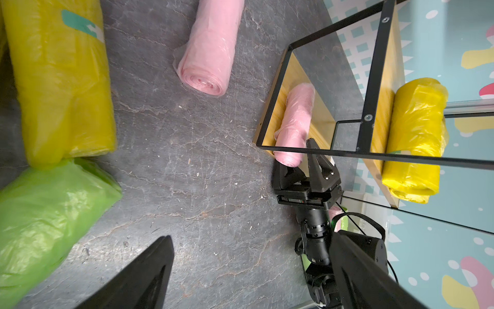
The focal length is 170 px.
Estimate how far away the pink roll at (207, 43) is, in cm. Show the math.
True size ≈ 5.4 cm
Opposite edges: (189, 39), (234, 49)
Size in pixels = √((234 - 189)² + (49 - 39)²) = 46 px
Depth = focal length · true size / size in pixels = 170 · 5.4 / 46 = 20.0 cm
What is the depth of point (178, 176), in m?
0.221
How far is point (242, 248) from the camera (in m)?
0.304
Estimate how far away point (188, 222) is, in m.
0.234
